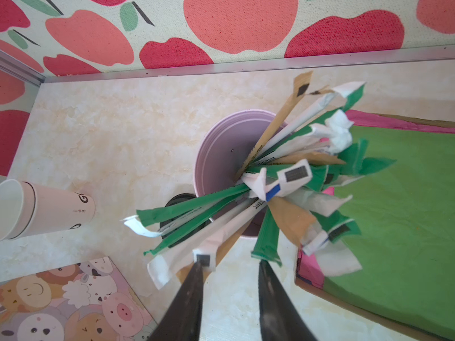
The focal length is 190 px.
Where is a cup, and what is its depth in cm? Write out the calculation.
Pixel: (26, 209)
Edge pixels: (33, 183), (41, 233)
Apparent size = √((41 − 33)² + (233 − 183)²) = 51 px
Actual size ≈ 7.9 cm
Distance from the camera = focal length × actual size ÷ apparent size = 190 × 7.9 ÷ 51 = 29.4 cm
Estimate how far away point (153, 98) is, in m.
0.424
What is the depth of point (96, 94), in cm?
48.3
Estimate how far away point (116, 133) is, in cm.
43.2
